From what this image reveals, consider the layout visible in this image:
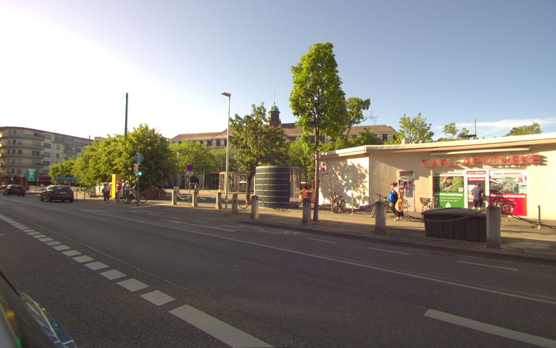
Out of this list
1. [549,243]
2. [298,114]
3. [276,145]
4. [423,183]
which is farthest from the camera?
[276,145]

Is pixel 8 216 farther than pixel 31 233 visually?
Yes

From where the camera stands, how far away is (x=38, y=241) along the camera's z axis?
7.40 m

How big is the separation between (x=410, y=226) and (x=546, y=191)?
8211mm

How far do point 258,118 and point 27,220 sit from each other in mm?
15833

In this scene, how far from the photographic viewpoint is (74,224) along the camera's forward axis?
10.3 meters

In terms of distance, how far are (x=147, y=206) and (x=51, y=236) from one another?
1613 cm

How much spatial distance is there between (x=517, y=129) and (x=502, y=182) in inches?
2837

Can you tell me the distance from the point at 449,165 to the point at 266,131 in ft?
39.4

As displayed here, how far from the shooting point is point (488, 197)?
1539 centimetres

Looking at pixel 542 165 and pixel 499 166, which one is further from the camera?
pixel 499 166

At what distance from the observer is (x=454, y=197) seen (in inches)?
647

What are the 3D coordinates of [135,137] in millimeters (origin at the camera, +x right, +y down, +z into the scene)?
(-13957, -3504, 29136)

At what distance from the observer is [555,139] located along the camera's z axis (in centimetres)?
1332

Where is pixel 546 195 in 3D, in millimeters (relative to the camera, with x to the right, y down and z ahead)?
(13022, 1045, 13797)

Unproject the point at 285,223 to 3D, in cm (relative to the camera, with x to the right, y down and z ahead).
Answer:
(49, 207, 1225)

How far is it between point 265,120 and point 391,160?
10038 millimetres

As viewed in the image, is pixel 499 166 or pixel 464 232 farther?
pixel 499 166

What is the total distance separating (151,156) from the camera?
96.8 feet

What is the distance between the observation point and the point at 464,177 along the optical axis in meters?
16.2

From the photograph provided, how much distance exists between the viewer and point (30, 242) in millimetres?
7300

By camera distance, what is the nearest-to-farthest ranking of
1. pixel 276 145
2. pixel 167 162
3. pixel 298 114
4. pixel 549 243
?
pixel 549 243 → pixel 298 114 → pixel 276 145 → pixel 167 162

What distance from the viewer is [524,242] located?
8058mm
